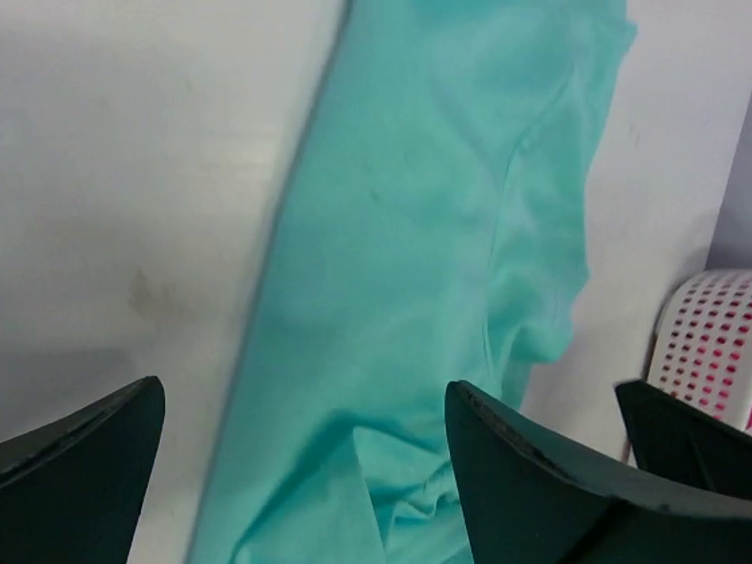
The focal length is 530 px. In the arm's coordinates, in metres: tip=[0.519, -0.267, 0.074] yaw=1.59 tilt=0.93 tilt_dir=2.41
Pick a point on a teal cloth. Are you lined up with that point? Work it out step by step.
Teal cloth: pixel (426, 267)
Where the gripper would land if lowered straight down: (215, 349)
Gap right in the picture ≈ 0.096 m
Gap up in the picture ≈ 0.021 m
Picture right, in the arm's axes = (cos(yaw), sin(yaw)) = (cos(1.59), sin(1.59)) = (-0.019, 1.000)
Picture up, in the arm's axes = (-sin(yaw), cos(yaw)) = (-1.000, -0.019)
Move = gap right × picture right + gap up × picture up = 0.096 × (-0.019, 1.000) + 0.021 × (-1.000, -0.019) = (-0.023, 0.096) m
New position = tip + move = (0.519, -0.267) + (-0.023, 0.096) = (0.496, -0.171) m
Distance to move = √((-0.023)² + 0.096²) = 0.099 m
Lined up (within 0.02 m)? 0.099 ≥ 0.02, so no
